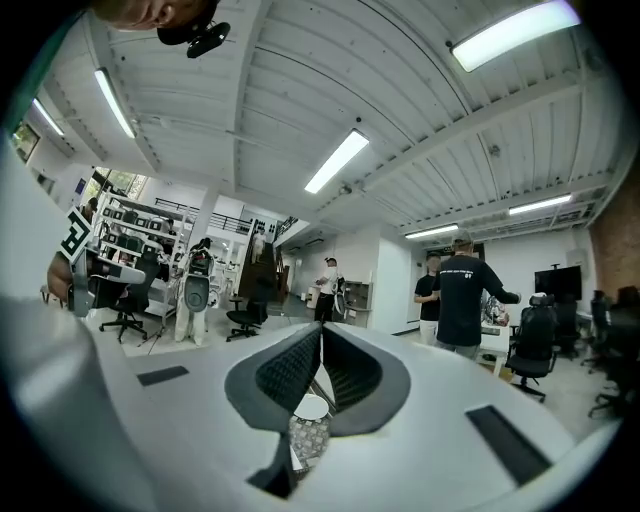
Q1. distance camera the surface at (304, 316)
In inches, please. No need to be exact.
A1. 142

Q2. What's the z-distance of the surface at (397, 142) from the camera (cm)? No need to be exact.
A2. 151

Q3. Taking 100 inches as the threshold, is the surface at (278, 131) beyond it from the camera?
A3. nope

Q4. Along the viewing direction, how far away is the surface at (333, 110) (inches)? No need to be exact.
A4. 50

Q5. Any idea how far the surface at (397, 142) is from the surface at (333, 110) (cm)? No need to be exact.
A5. 85

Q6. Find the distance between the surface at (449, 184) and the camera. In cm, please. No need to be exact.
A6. 190

